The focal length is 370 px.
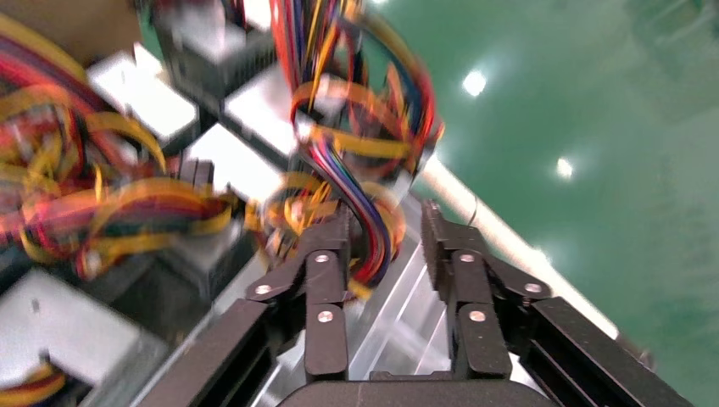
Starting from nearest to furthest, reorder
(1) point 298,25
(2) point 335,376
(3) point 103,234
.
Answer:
(2) point 335,376 → (3) point 103,234 → (1) point 298,25

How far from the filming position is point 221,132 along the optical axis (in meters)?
0.27

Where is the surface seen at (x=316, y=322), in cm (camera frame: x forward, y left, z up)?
(8.9, 1.1, -2.8)

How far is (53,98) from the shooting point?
0.18 m

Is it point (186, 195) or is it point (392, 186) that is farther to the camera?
point (392, 186)

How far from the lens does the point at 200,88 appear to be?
305 millimetres

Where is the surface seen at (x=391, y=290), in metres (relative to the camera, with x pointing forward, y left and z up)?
(0.384, -0.030, -0.086)

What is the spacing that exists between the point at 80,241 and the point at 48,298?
64 millimetres

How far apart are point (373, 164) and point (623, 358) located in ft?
0.72

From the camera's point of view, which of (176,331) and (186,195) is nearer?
(186,195)

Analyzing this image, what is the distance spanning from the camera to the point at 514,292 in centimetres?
10.3

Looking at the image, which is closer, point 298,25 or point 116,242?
point 116,242

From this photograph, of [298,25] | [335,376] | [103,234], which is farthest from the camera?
[298,25]

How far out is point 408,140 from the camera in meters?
0.27

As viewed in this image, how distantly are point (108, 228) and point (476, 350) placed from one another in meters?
0.16

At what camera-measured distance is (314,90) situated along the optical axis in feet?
0.86

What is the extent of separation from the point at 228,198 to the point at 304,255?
137 mm

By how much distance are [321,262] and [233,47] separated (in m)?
0.23

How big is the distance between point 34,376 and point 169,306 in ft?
0.49

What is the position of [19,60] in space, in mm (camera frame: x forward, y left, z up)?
(174, 162, 70)

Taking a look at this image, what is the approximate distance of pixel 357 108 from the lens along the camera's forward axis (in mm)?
296

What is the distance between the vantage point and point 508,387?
0.07 meters

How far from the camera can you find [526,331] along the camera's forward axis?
0.10 metres
